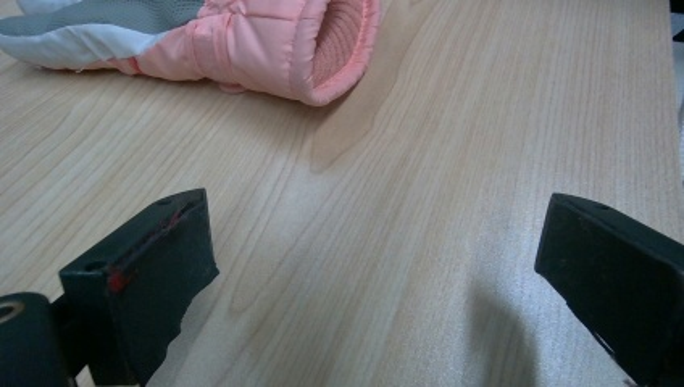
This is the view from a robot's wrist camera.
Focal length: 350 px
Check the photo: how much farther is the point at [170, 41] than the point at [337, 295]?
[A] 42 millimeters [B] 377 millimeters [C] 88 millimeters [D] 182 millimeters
[A]
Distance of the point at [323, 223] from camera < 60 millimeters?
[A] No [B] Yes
[A]
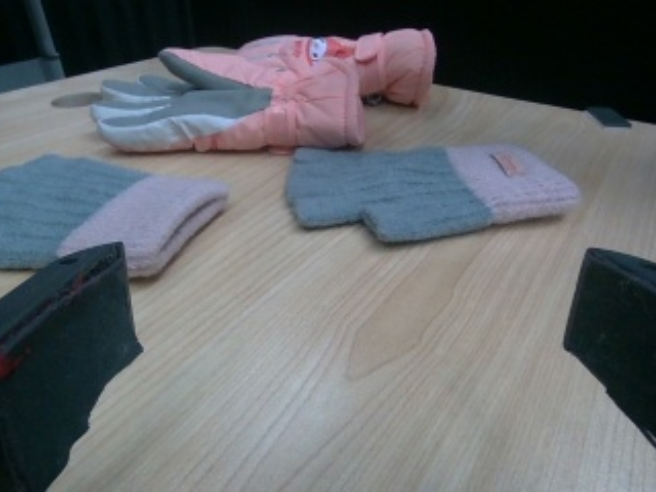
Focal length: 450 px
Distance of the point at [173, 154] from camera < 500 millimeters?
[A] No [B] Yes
[B]
